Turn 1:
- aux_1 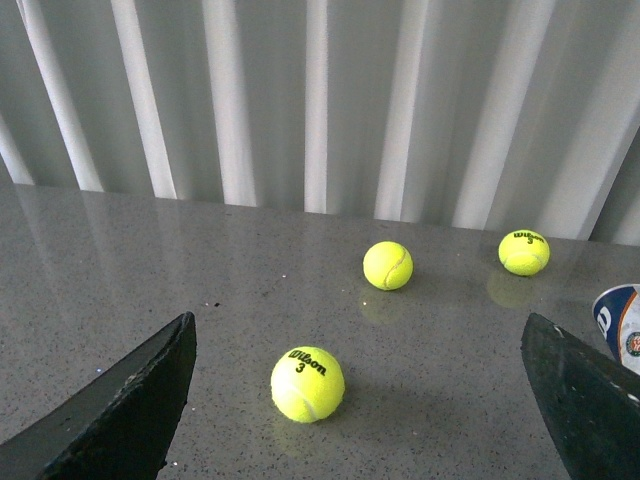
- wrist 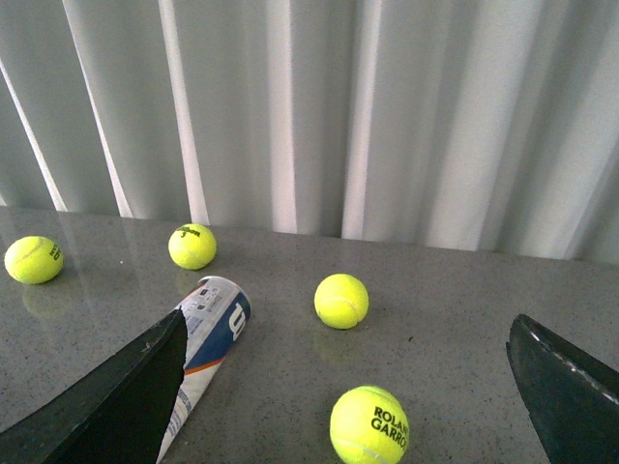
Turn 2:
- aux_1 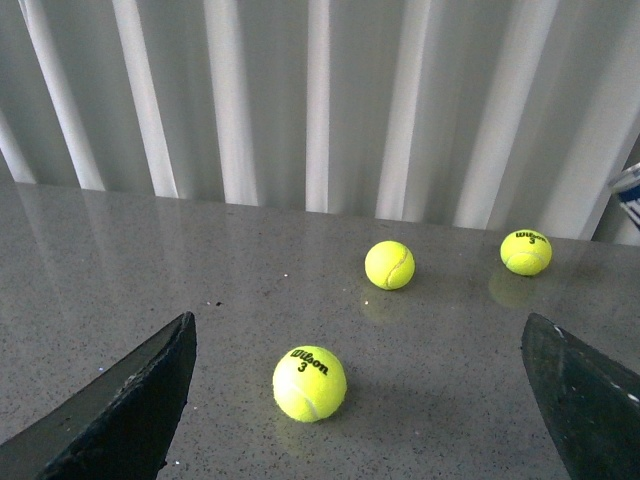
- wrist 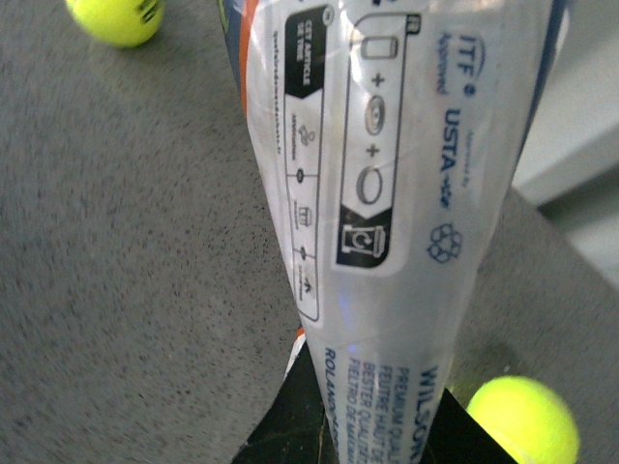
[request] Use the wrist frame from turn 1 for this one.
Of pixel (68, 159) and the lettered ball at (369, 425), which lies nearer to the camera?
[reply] lettered ball at (369, 425)
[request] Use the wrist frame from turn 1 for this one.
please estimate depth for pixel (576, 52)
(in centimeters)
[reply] 51.5
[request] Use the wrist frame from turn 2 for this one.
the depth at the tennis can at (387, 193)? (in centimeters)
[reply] 5.4
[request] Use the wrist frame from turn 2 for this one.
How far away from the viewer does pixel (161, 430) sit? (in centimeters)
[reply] 22.9
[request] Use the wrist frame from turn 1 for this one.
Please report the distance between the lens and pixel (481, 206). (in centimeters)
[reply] 62.4
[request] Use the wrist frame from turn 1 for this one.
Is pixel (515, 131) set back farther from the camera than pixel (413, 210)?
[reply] Nope
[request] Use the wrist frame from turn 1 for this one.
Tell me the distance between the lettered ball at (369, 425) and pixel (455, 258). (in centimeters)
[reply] 40.5
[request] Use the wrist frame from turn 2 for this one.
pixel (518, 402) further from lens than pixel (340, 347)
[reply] Yep
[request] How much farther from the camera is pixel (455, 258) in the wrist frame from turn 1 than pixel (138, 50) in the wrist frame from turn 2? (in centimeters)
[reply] 31.5
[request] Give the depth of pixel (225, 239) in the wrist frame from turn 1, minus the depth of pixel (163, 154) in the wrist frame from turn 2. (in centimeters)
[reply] 37.5
